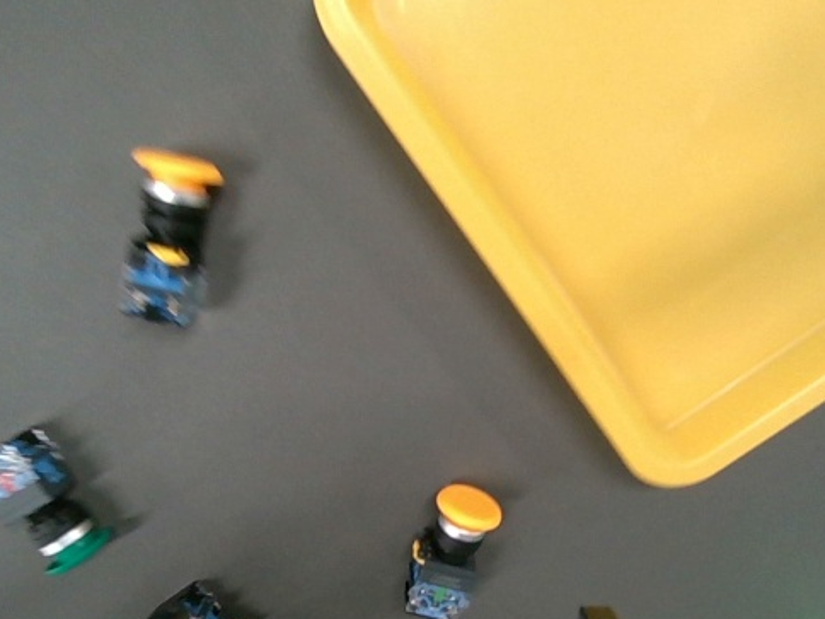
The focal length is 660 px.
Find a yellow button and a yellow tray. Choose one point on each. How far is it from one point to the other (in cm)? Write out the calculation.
Yellow button: pixel (466, 505), depth ≈ 37.8 cm
Yellow tray: pixel (701, 178), depth ≈ 34.5 cm
Offset in the image plane ≈ 21.5 cm
Depth offset = 37.8 − 34.5 = 3.3 cm
Straight-line distance = √(offset in the image plane² + depth offset²) = √(21.5² + 3.3²) = 21.8 cm
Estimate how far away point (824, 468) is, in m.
0.412
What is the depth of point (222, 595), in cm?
41.4
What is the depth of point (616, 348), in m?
0.373
